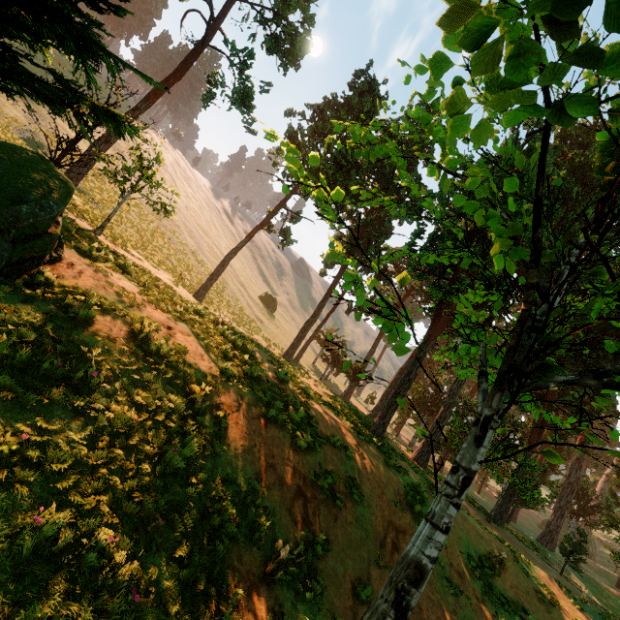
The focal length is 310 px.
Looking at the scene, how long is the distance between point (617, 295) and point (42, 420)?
708cm

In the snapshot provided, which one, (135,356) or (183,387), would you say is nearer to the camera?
(135,356)

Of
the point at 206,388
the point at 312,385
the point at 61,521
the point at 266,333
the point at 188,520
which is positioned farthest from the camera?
the point at 266,333

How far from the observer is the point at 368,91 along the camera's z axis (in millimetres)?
25719

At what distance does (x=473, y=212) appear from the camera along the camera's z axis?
153 inches

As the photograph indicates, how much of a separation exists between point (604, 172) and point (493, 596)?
14500mm

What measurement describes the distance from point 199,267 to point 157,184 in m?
20.5

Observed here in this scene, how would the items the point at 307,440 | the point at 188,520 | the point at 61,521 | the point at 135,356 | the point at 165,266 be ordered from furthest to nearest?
the point at 165,266, the point at 307,440, the point at 135,356, the point at 188,520, the point at 61,521

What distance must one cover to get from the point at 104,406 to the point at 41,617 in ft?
9.47

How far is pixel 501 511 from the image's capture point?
23.3 m

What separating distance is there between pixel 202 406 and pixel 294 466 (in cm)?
361

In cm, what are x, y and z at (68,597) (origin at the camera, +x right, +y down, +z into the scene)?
(-275, 326, 352)

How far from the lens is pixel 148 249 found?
2555cm

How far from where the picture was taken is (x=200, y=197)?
3056 inches

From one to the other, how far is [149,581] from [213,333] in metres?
8.78

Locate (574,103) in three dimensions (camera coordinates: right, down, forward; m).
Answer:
(2.19, -1.71, 2.56)

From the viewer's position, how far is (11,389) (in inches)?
187

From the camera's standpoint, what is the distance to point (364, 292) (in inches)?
210

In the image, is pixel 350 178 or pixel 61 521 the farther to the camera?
pixel 350 178

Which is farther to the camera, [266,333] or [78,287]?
[266,333]

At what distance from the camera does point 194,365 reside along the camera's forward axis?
8.82 metres

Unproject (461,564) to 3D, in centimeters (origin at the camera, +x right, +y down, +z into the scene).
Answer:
(577, 967, 1179)

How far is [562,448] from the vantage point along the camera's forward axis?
140 ft
